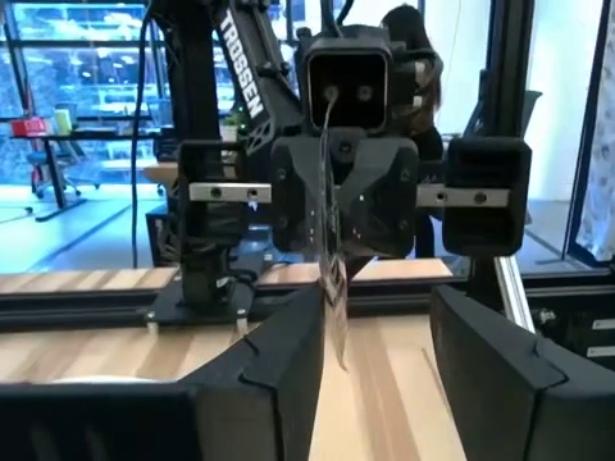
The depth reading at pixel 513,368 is 0.062 m.
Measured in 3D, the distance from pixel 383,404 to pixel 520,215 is 0.244 m.
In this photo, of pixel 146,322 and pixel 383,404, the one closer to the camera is pixel 383,404.
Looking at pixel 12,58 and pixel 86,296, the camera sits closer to pixel 86,296.
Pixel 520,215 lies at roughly 0.211 m from the camera.
